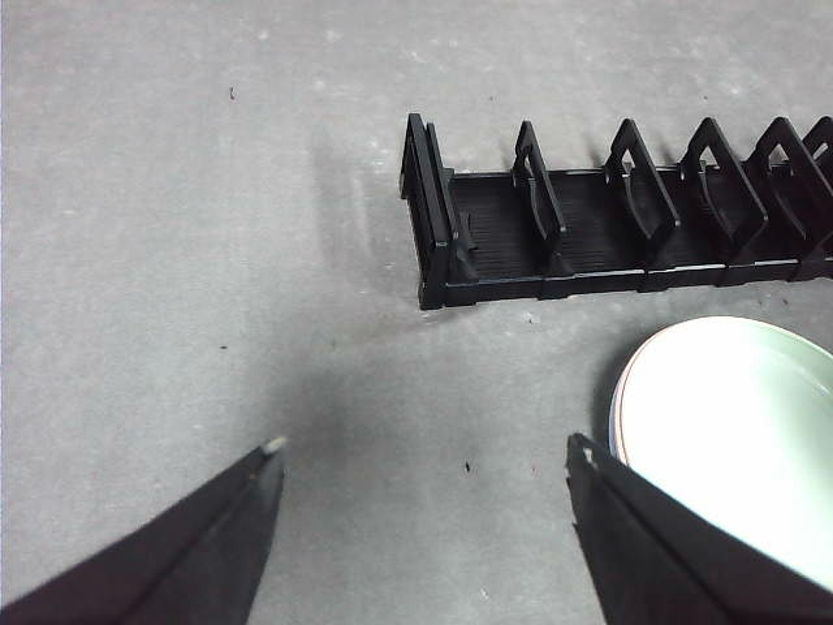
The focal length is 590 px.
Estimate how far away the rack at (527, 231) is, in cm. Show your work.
Actual size ≈ 12.2 cm
Opposite edges: (616, 136), (616, 291)
Size in the image = 291 - 136 = 155 px
Distance from the camera = focal length * actual size / size in the image = 590 * 12.2 / 155 = 46.4 cm
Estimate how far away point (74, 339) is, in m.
0.388
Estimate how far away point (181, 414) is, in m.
0.372
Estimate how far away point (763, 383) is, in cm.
42.4
